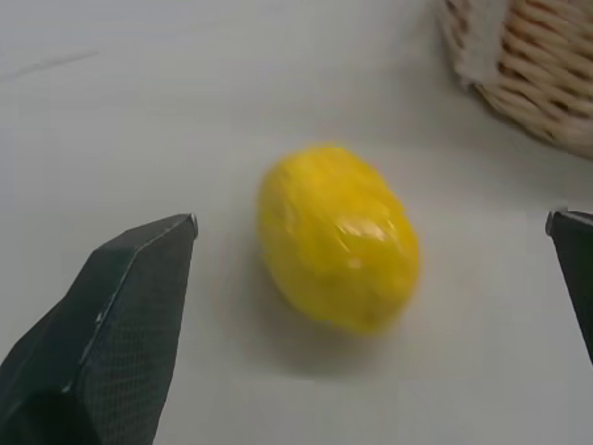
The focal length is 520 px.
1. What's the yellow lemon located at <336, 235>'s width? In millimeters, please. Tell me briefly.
To grasp the yellow lemon located at <336, 235>, the gripper must open about 48 mm.
